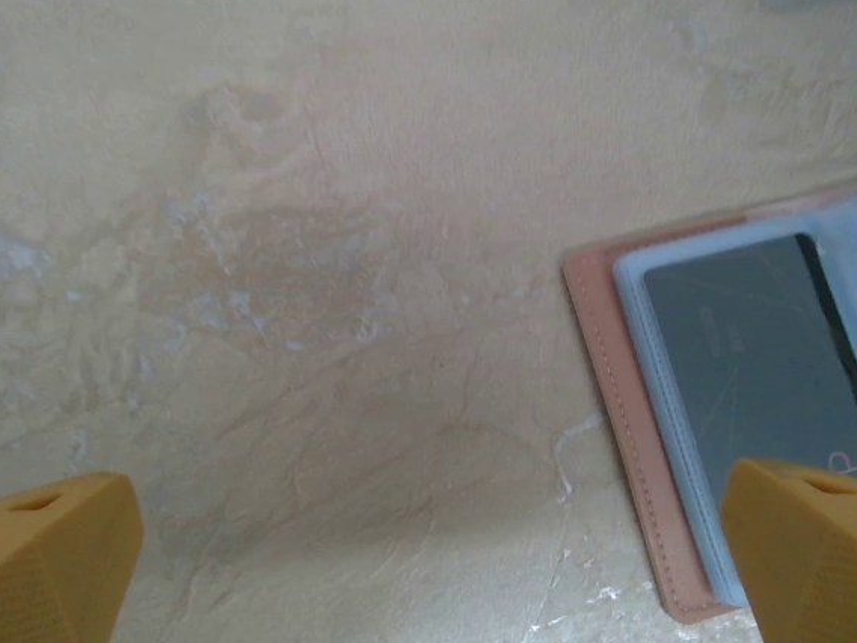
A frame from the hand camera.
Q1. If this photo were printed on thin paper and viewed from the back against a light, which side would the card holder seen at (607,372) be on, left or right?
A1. left

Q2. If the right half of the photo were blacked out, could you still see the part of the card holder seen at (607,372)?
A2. no

